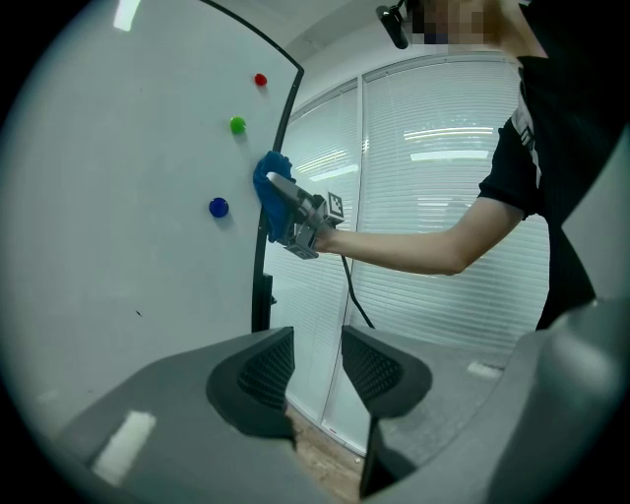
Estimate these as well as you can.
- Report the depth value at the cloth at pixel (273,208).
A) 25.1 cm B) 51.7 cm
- A)
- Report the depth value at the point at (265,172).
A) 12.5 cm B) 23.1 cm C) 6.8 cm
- B)
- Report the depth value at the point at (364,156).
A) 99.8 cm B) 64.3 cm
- B)
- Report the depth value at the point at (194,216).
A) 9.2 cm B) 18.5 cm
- B)
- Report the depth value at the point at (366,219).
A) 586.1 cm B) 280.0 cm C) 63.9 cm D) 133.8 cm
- C)
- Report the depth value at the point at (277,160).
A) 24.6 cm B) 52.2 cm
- A)
